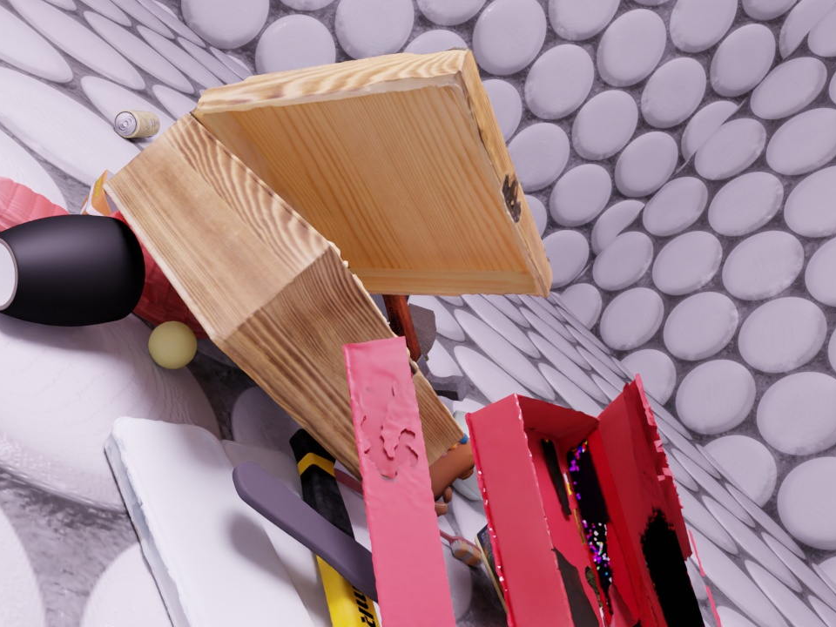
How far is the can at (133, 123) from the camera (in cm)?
114.1
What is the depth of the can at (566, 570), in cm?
76.0
